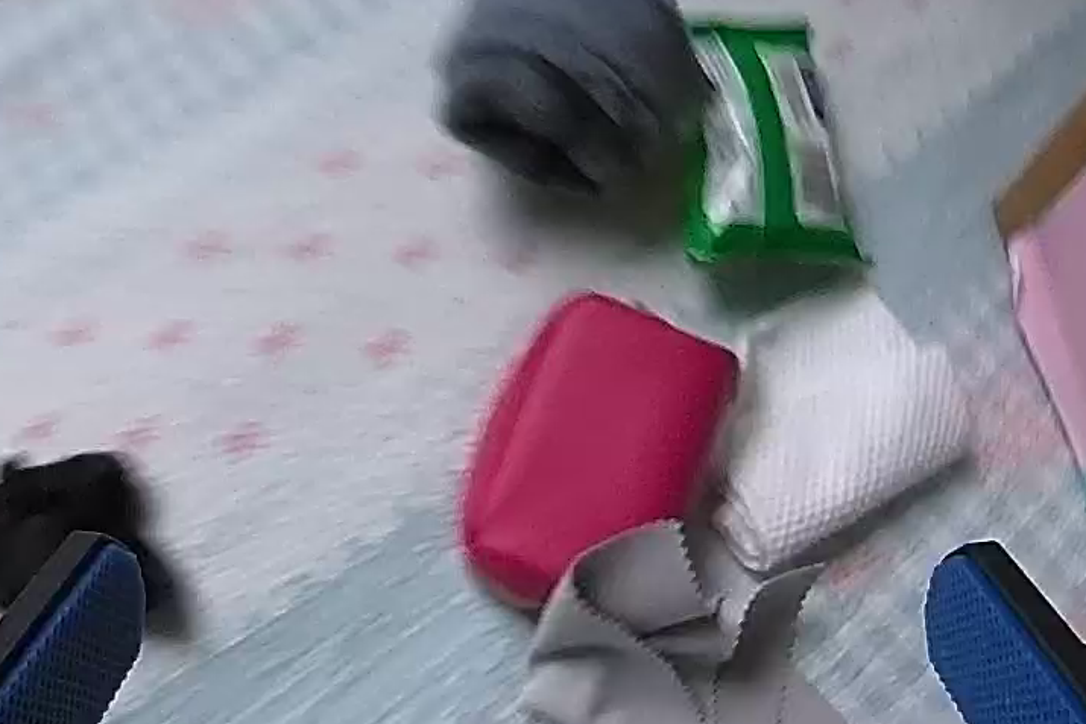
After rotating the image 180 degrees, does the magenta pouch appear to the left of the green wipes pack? No.
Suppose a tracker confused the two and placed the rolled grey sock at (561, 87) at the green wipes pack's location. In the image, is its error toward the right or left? Right.
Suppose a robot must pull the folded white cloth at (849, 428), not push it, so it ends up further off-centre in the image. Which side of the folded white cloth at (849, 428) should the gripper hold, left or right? Right.
